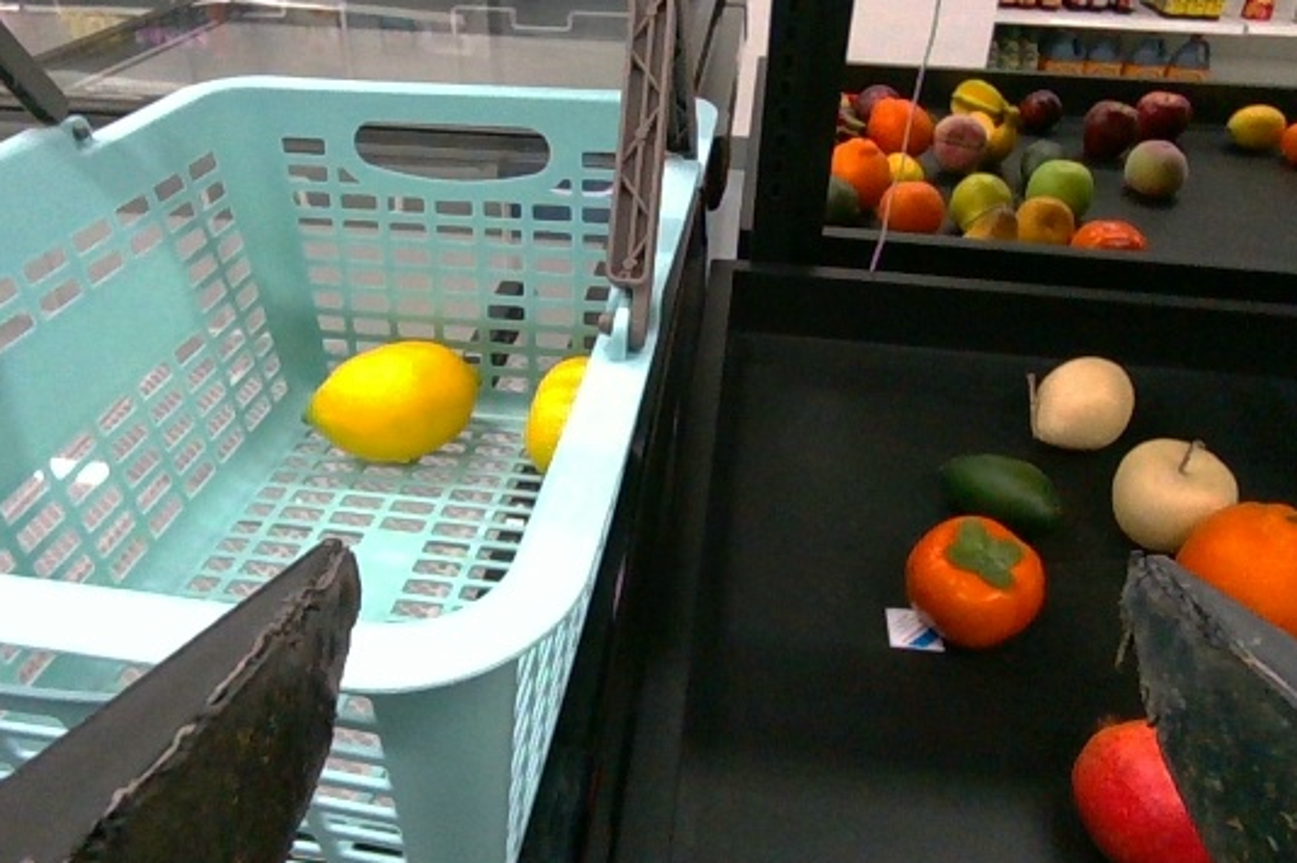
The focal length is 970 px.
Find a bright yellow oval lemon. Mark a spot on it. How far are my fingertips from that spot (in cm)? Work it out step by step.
Where the fingertips would meet: at (737, 580), depth ≈ 10.2 cm
Bright yellow oval lemon: at (393, 401), depth ≈ 49.5 cm
Forward = object depth - fingertip depth = 49.5 - 10.2 = 39.3 cm
Right of the fingertips ≈ -14.1 cm
Down from the fingertips ≈ -0.9 cm
Distance = √(forward² + right² + down²) = √(39.3² + (-14.1)² + (-0.9)²) = 41.8 cm
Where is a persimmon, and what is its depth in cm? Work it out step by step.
Position in the image: (973, 583)
Opposite edges: (927, 532), (1025, 629)
Span in pixels = √((1025 - 927)² + (629 - 532)²) = 138 px
Real span ≈ 8.5 cm
Depth = focal length × real span / span in pixels = 970 × 8.5 / 138 = 59.7 cm
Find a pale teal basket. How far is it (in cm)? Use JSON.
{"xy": [27, 607], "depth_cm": 18.7}
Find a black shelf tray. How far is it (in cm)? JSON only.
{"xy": [803, 752], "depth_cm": 56.6}
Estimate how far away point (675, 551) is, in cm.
61.5
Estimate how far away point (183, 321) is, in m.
0.477
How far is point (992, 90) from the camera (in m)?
1.555
